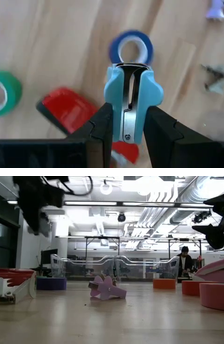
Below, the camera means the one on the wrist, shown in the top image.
Estimate depth: the spot at 60,93. [centimetres] Return JSON.
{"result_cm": 18.8}
Let me know the depth of the light-blue stapler remover at 130,93. [centimetres] Return JSON.
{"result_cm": 9.1}
Tell me the distance from the viewpoint to the spot at 138,23. [centimetres] Return JSON.
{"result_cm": 23.3}
How far off is the spot at 165,81 from whoever took this picture, in centimetres? Return JSON.
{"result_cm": 25.6}
Find the distance between the light-blue stapler remover at 130,93 and the spot at 165,81. [centimetres] Return JSON.
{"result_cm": 18.4}
whats closer to the camera the spot at 85,103 or the spot at 173,32
Return JSON.
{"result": "spot at 85,103"}
Can you tell how far the spot at 50,45 is from the camera, in centimetres? Return JSON.
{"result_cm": 21.4}
